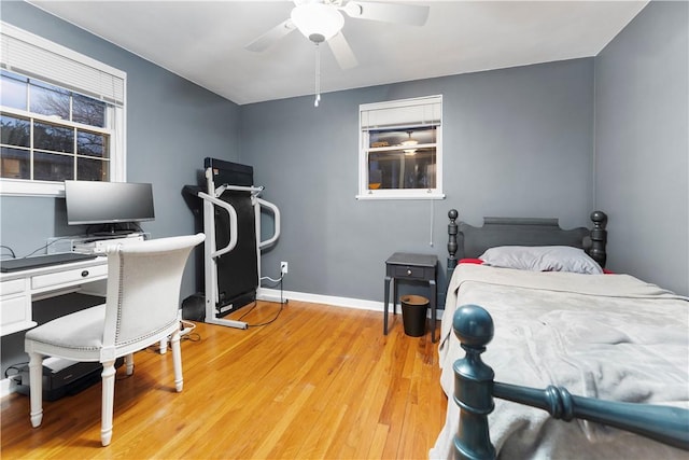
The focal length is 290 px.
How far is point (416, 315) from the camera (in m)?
2.592
